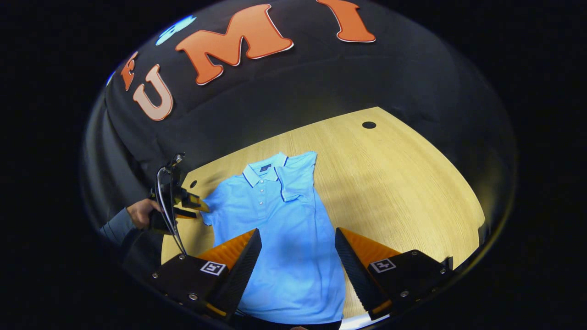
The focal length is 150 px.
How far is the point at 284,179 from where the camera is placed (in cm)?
40.0

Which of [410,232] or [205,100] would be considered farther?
[205,100]

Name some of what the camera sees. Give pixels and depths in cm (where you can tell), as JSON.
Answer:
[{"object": "light blue polo shirt", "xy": [280, 239], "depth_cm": 27.6}, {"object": "cable", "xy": [165, 206]}, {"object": "wooden table", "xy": [403, 174], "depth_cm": 28.5}]

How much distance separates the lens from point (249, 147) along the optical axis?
63.7 cm

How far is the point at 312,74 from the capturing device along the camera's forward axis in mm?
390

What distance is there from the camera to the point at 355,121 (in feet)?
1.681

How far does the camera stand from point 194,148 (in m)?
0.585

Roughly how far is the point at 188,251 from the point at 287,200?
38.9 centimetres

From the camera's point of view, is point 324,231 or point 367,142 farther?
point 367,142

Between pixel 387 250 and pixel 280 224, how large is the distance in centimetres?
25.3

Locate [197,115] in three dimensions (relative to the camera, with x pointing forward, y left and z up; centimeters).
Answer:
(44.9, 38.0, 23.8)

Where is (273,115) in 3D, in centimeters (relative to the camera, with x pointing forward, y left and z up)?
(52.9, 7.9, 23.2)

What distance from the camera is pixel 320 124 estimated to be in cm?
57.2

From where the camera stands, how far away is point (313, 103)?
507mm

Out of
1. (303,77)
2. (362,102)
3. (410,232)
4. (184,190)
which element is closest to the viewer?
(410,232)

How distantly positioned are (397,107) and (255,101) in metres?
0.627

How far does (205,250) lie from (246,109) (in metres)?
0.546

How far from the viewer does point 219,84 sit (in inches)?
14.39
